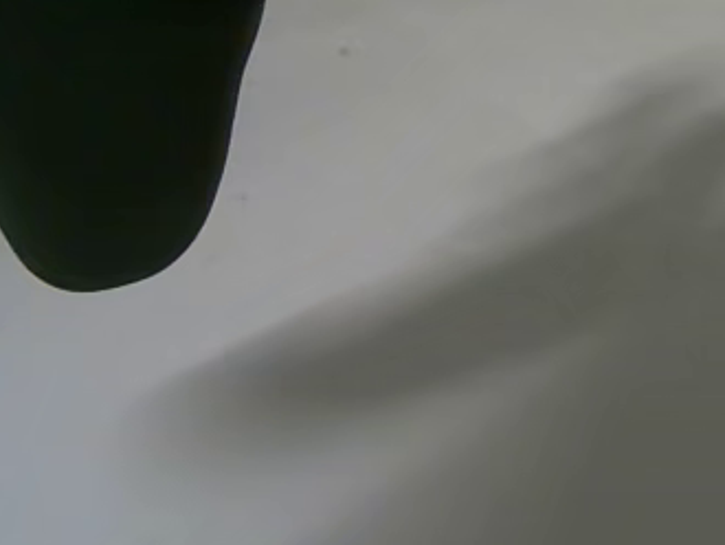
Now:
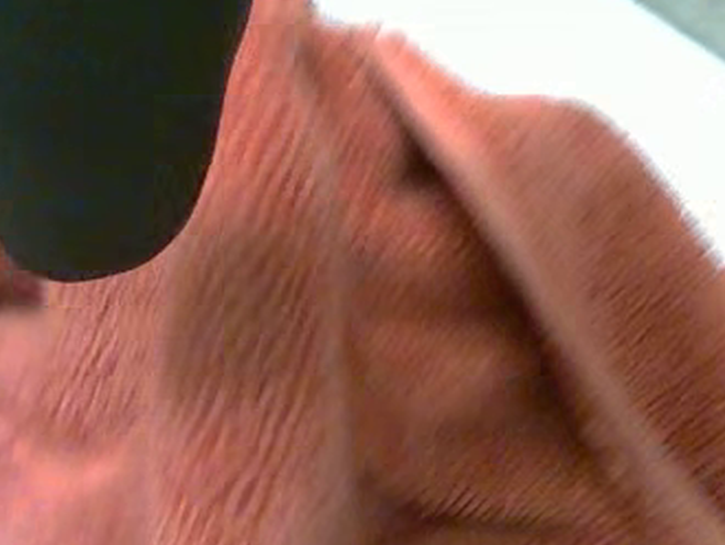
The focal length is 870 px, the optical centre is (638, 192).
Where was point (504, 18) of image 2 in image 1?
out of view
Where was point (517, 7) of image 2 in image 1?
out of view
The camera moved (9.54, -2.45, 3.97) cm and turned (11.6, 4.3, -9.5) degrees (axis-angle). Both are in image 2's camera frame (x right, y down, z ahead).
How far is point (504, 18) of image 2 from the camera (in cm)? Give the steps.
Match in image 1: out of view, so can't triangulate
Estimated depth ≈ 54.5 cm
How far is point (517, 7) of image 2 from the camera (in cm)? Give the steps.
Match in image 1: out of view, so can't triangulate
Estimated depth ≈ 58.0 cm
